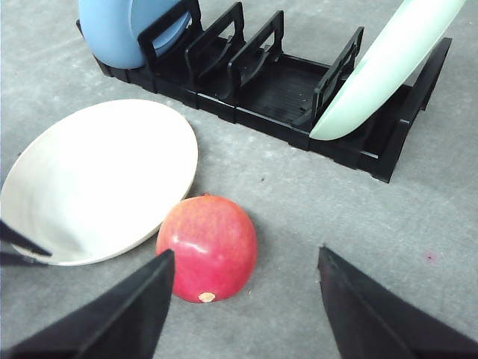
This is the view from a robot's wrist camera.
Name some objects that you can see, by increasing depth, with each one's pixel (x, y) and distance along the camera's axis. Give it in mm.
- red apple: [212, 239], 233 mm
- white bowl: [100, 181], 369 mm
- black dish rack: [253, 84], 407 mm

